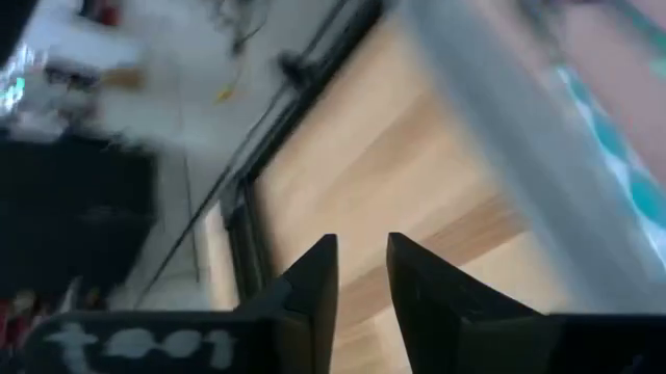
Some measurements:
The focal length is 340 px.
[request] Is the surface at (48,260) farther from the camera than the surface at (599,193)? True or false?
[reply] True.
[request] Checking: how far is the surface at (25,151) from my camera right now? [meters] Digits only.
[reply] 3.29
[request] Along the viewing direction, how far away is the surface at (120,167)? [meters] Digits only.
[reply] 3.72
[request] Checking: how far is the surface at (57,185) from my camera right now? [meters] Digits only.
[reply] 3.31
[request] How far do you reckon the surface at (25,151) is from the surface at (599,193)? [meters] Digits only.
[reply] 4.48
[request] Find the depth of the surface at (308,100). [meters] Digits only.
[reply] 0.37
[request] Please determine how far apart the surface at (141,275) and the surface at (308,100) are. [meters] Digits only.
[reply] 4.14
